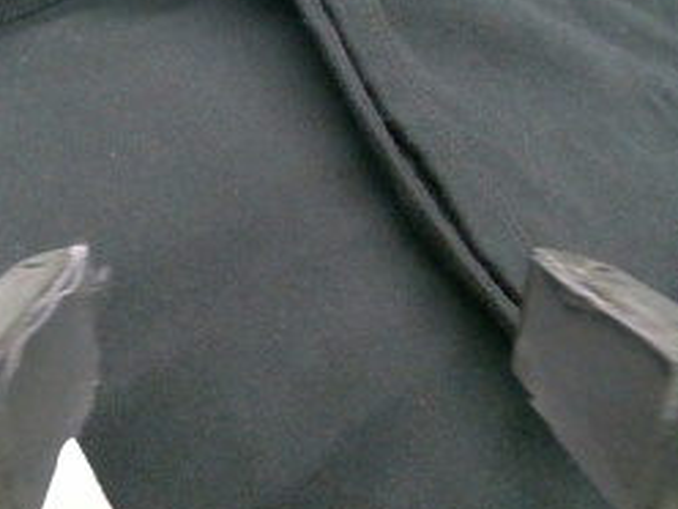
Operator: From this vantage point, how far off is the cloth at (266, 368) (inches)?
Robot: 4.0in
Operator: what is distance of the surface at (466, 436) to the camera
I need it in inches.
Robot: 4.2in
Operator: Need depth of the surface at (168, 299) from the camera. I need it in inches.
Robot: 4.1in
Operator: the surface at (414, 72) vs the surface at (118, 225), which is further away
Robot: the surface at (414, 72)
Operator: How far does the surface at (425, 466) lie from the point of view of this shot (inches)?
Robot: 4.0in
Operator: The surface at (25, 36) is how far from the camera (inches)?
Robot: 5.5in
